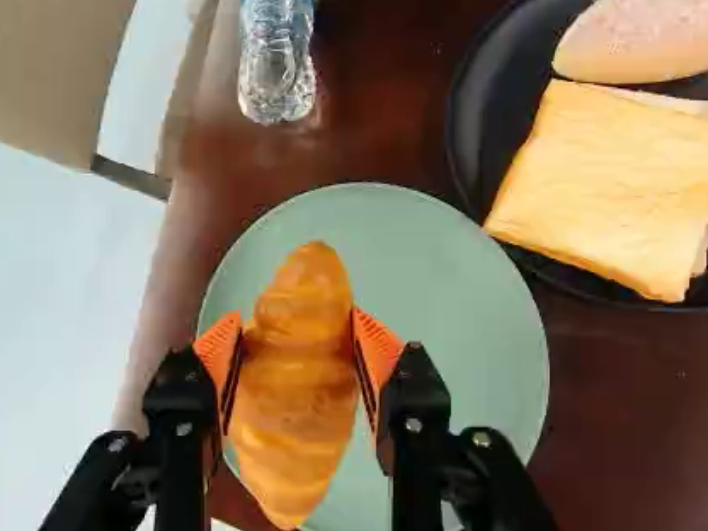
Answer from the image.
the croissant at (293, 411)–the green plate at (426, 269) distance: 18.0 centimetres
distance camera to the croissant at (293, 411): 15.5 centimetres
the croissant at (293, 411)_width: 4.7 centimetres
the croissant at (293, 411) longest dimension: 12.0 centimetres
